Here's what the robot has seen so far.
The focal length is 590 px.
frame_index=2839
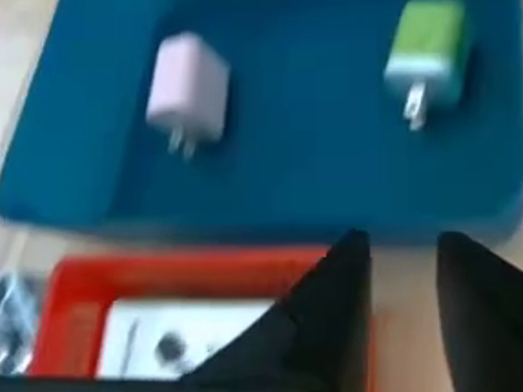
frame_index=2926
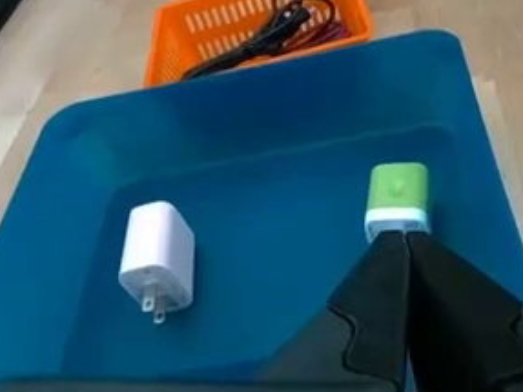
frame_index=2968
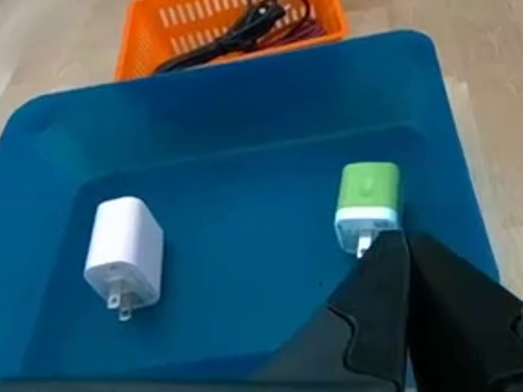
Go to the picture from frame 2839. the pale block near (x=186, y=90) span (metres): 0.062
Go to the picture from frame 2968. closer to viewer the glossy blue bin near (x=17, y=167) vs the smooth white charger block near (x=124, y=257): smooth white charger block
